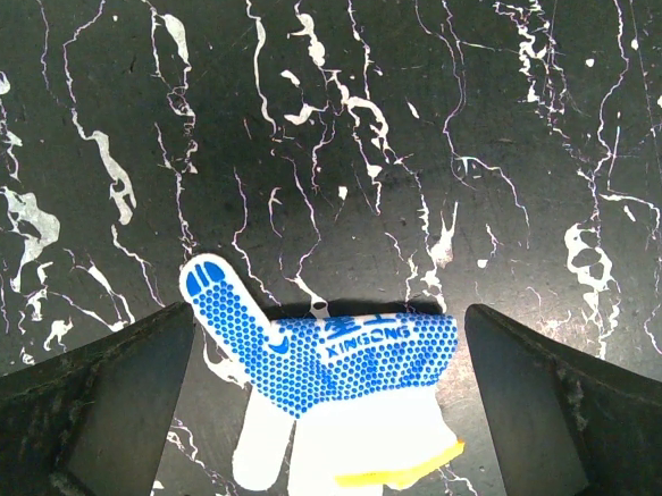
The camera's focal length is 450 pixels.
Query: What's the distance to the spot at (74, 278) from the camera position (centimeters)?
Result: About 25 cm
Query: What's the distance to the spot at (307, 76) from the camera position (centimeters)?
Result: About 24 cm
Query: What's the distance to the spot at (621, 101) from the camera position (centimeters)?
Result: About 25 cm
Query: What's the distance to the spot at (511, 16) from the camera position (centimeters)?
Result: About 24 cm
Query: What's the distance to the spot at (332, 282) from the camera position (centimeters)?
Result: About 26 cm
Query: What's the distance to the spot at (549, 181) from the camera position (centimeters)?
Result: About 25 cm
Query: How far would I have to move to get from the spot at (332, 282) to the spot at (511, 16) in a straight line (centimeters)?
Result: About 18 cm
